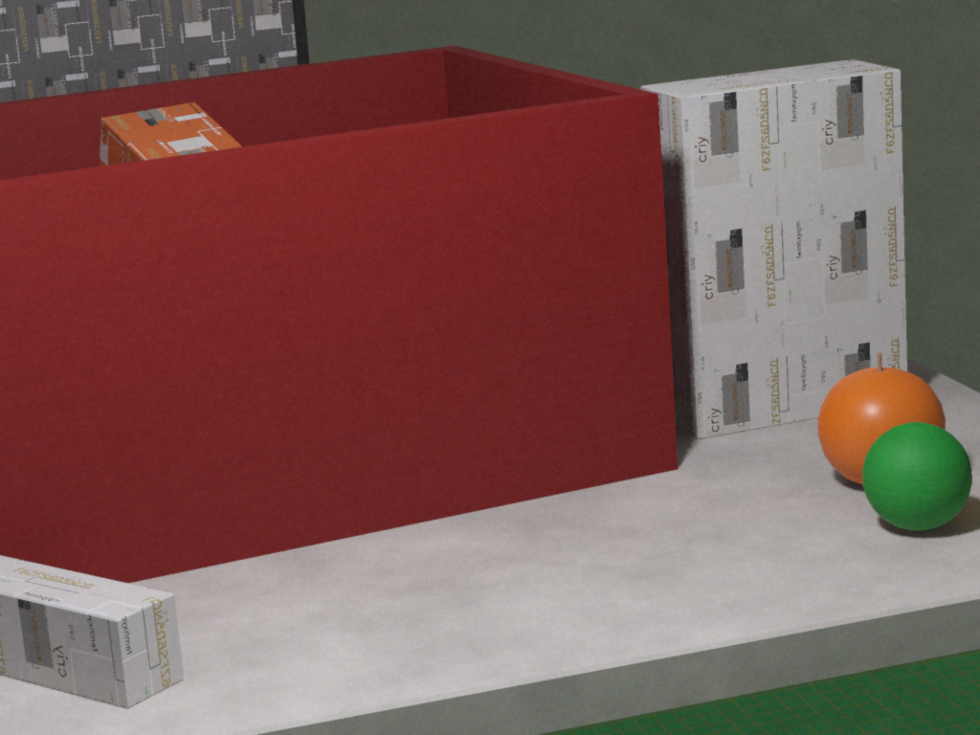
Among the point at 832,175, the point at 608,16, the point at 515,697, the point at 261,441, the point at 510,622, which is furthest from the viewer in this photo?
the point at 608,16

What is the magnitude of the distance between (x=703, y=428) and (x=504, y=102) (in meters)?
0.244

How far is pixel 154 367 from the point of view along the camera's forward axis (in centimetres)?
116.8

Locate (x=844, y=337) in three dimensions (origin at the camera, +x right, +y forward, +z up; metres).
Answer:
(0.217, 1.376, 0.018)

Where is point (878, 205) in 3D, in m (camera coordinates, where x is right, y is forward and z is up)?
(0.235, 1.363, 0.098)

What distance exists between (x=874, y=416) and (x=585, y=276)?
0.582 feet

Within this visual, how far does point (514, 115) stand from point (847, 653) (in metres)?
0.346

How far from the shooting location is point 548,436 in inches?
49.94

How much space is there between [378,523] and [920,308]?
9.921ft

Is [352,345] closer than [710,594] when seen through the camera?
No

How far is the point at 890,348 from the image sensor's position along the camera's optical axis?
1389mm

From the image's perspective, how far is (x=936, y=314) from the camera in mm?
4125

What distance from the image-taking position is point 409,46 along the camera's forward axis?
435.8cm

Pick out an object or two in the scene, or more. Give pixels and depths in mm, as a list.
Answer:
- ball [917,476]: 1149 mm

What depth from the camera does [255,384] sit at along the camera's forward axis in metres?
1.192

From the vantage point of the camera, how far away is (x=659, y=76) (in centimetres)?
419.1

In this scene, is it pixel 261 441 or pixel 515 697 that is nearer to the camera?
pixel 515 697

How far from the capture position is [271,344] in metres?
1.191
